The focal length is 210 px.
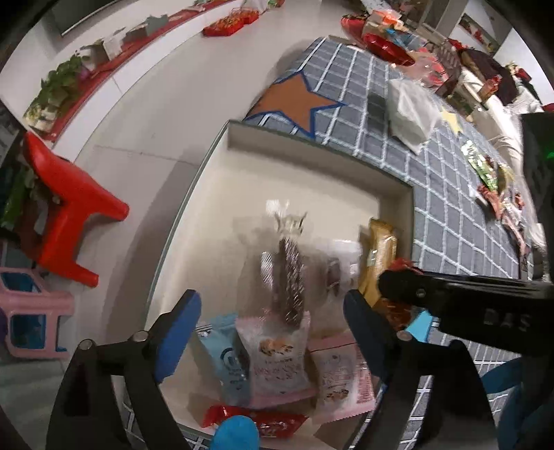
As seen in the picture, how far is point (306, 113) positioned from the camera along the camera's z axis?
249 mm

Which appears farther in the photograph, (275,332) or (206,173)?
(206,173)

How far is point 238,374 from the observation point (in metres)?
0.15

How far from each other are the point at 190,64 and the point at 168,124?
2.098ft

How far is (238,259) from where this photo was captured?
192mm

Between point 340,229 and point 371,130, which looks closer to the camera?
point 340,229

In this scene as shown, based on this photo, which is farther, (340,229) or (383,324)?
(340,229)

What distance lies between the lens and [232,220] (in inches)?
7.94

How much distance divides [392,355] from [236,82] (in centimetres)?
135.9

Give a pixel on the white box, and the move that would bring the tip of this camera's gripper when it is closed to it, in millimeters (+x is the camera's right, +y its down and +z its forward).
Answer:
[305,180], offset (35, -94, 88)

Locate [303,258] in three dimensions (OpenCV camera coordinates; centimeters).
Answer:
(2.9, 2.1, 19.5)

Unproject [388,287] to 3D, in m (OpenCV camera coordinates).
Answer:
(0.076, 0.034, 0.122)

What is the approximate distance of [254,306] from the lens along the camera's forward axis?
181 millimetres

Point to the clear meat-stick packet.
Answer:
[290, 273]

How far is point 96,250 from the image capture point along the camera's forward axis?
0.72 metres

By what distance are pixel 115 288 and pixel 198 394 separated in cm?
79.7

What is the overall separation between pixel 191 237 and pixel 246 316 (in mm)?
90

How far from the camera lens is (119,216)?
72.8 centimetres

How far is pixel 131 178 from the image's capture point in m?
0.82
